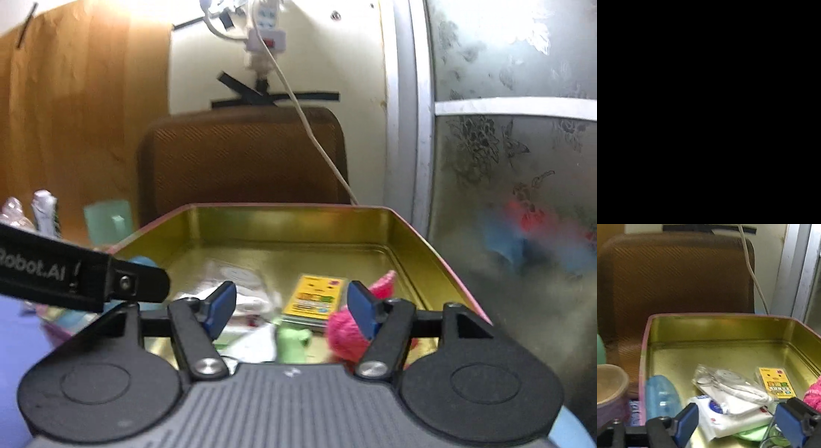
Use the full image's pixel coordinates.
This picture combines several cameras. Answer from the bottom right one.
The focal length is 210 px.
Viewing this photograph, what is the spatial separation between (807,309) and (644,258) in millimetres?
441

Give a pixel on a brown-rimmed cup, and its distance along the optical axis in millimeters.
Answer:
(597, 390), 223 millimeters

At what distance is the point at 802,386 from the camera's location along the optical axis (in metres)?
0.332

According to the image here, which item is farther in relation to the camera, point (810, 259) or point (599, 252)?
point (810, 259)

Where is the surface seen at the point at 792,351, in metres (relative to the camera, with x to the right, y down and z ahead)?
(0.177, 0.033, 0.431)

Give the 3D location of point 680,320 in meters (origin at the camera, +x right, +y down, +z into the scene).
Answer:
(-0.053, -0.030, 0.396)

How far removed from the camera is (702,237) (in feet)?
1.348

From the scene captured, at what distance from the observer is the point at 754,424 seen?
23.1cm

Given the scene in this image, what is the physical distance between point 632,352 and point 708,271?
22.5cm

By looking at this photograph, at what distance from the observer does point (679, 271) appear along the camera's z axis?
0.410 metres

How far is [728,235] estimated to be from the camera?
0.446 m

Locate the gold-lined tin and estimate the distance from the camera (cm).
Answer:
(724,329), 42.5 cm

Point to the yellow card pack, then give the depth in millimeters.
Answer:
[774,383], 314 millimeters

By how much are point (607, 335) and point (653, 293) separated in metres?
0.121

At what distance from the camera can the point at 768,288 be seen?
577 millimetres

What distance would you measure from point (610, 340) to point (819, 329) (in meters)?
0.514

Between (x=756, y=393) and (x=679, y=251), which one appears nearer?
(x=756, y=393)

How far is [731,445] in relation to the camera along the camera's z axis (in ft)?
0.737

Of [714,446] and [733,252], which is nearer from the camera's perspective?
[714,446]

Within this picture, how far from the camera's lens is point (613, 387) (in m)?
0.229
